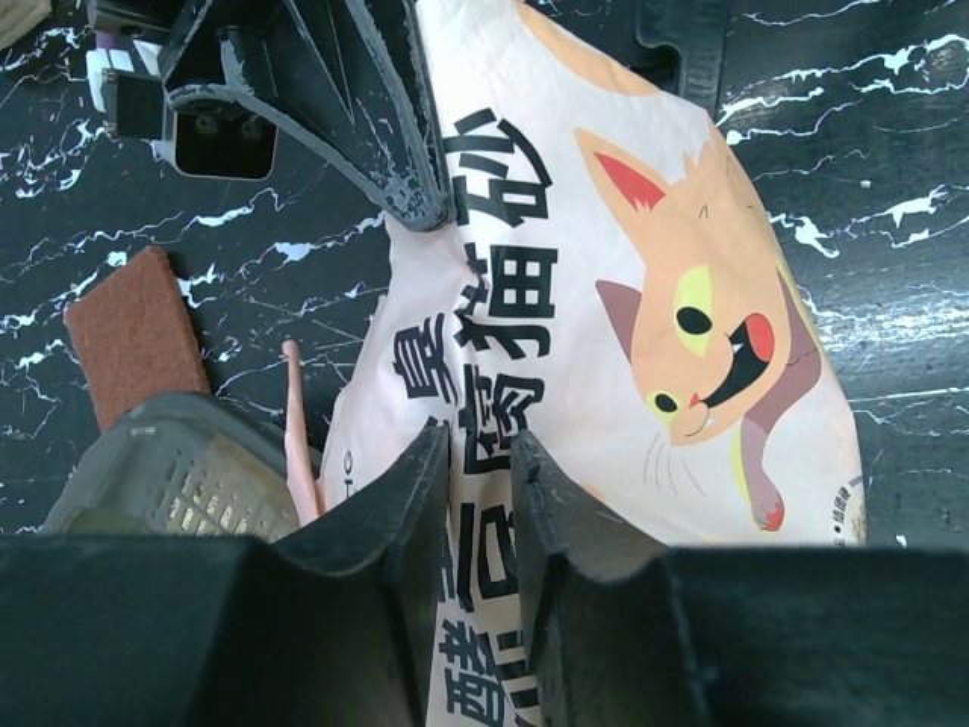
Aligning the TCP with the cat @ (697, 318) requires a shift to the right.
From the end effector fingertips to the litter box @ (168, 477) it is 20.4 centimetres.
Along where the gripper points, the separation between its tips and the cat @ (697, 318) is 4.0 centimetres.
